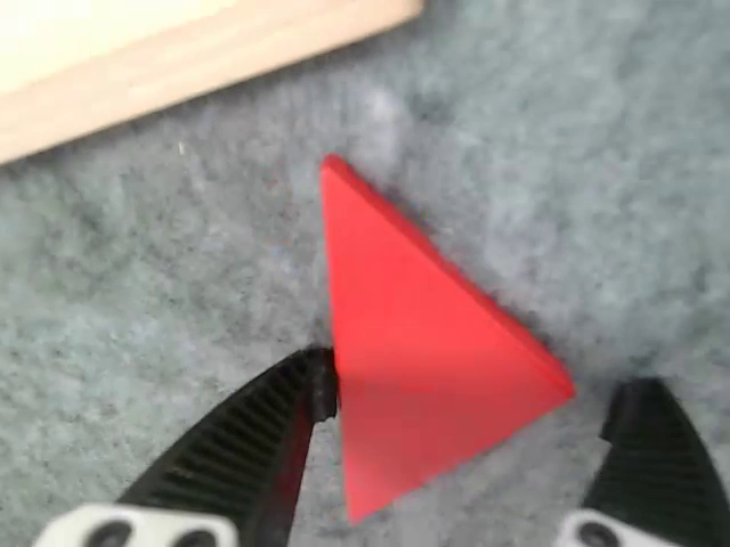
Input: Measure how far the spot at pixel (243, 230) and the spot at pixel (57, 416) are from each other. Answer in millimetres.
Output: The spot at pixel (243, 230) and the spot at pixel (57, 416) are 85 mm apart.
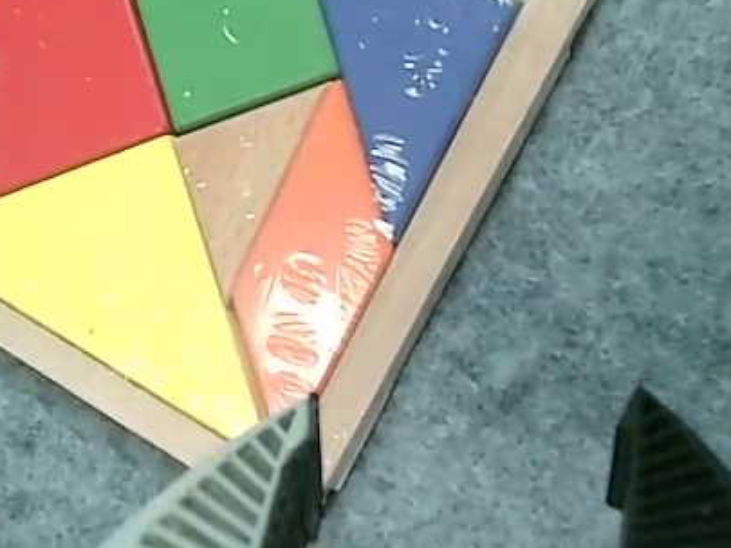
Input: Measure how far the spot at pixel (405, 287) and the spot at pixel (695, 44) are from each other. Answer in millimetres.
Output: The spot at pixel (405, 287) and the spot at pixel (695, 44) are 65 mm apart.
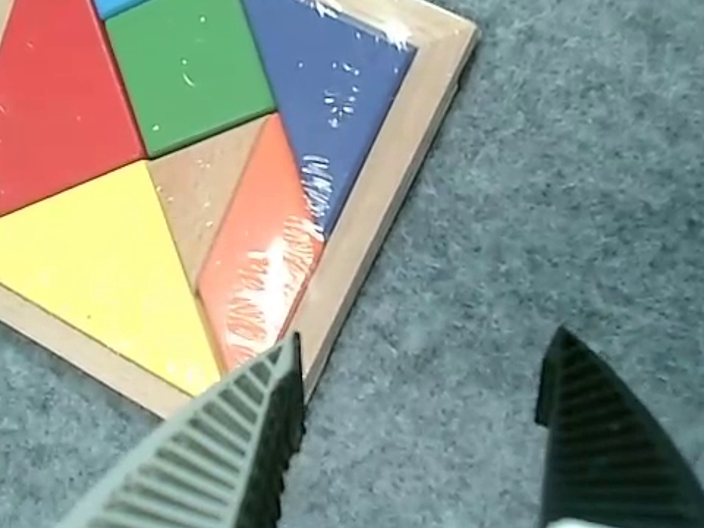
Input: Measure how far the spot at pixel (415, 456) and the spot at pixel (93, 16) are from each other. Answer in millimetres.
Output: The spot at pixel (415, 456) and the spot at pixel (93, 16) are 130 mm apart.
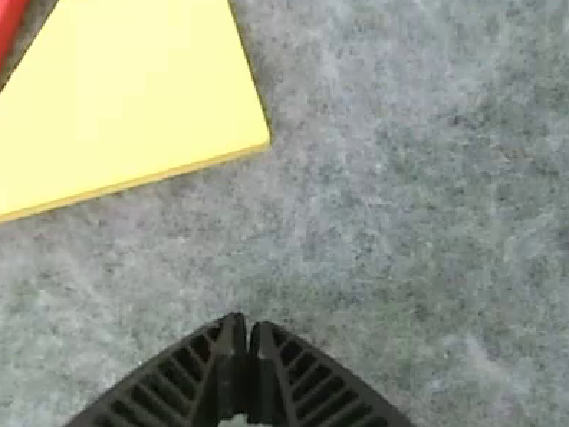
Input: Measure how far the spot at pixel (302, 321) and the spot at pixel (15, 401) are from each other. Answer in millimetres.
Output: The spot at pixel (302, 321) and the spot at pixel (15, 401) are 59 mm apart.
